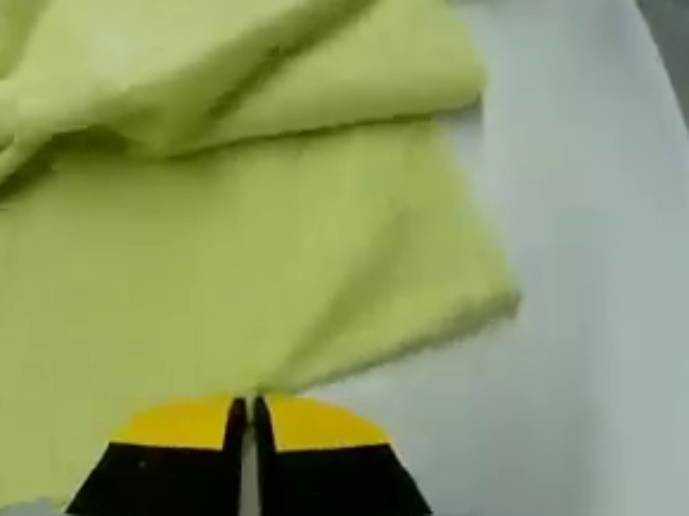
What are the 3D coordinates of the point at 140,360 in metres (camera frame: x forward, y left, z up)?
(0.127, 0.053, -0.029)

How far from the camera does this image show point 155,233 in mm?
142

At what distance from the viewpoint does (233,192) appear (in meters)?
0.153

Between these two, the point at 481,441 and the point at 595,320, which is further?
the point at 595,320

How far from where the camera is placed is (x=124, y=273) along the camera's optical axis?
0.135 m

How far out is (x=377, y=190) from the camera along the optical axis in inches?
6.27

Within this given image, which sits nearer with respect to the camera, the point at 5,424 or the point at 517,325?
the point at 5,424

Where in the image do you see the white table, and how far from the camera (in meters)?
[597, 313], 0.157 meters

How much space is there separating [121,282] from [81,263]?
1.4 centimetres

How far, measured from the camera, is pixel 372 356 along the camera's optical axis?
139mm

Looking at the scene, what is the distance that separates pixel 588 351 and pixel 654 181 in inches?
3.45

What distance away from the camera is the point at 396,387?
13.7 cm

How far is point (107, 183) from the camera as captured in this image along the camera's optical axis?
0.146 metres

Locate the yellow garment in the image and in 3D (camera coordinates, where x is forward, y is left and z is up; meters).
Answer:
(124,195), at (0.145, 0.068, 0.018)

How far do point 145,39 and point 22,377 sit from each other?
0.132 m

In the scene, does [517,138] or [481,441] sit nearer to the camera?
[481,441]

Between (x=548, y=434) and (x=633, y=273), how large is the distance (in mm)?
70

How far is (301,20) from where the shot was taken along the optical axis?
0.166 m

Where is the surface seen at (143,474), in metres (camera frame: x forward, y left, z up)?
(0.078, 0.033, -0.040)
